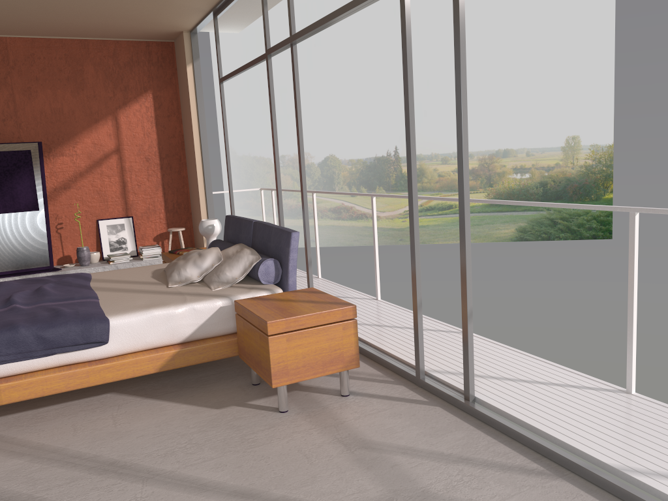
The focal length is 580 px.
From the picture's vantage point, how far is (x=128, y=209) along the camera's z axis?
7902 millimetres

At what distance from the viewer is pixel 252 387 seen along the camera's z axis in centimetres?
374

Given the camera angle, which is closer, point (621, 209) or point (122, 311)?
point (621, 209)

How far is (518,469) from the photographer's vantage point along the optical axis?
2.60 m

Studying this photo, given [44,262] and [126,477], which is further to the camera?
[44,262]

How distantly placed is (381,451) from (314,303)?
3.35ft

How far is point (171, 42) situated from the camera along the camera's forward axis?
7.91 meters

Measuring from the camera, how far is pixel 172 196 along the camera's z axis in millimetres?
8146

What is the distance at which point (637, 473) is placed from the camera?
7.80 ft

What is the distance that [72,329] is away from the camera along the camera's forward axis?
3.39 meters

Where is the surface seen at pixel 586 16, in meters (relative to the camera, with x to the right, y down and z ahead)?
(9.34, -8.64, 21.37)

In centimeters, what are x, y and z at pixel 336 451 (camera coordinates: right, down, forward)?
(1, 99, 286)

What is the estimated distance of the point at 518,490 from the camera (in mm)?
2441

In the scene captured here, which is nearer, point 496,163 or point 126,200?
point 126,200

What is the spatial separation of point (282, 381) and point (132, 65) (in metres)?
5.99

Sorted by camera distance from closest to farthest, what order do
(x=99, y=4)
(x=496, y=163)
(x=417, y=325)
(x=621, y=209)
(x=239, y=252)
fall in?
(x=621, y=209), (x=417, y=325), (x=239, y=252), (x=99, y=4), (x=496, y=163)

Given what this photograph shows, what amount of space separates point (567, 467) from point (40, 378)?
282 cm

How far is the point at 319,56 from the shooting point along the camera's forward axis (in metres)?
23.8

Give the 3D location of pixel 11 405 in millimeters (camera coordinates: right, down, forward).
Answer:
(-2064, 991, 3701)

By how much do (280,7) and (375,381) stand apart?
23.0 m

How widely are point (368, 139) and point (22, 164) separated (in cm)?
1814

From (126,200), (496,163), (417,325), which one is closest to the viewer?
(417,325)

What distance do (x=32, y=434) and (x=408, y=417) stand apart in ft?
6.96
